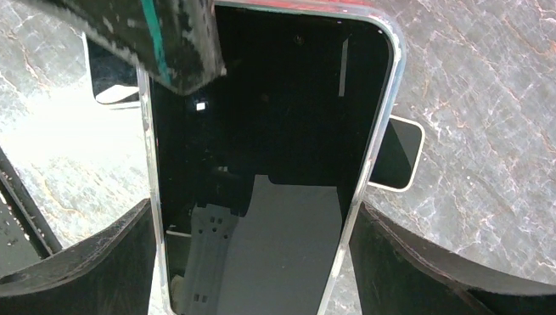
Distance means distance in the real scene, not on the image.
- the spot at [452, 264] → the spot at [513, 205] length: 40.9 cm
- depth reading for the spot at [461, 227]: 41.5 cm
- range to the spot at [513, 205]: 42.3 cm
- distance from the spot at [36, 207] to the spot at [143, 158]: 11.6 cm
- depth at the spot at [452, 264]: 8.4 cm
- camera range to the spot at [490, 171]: 41.7 cm
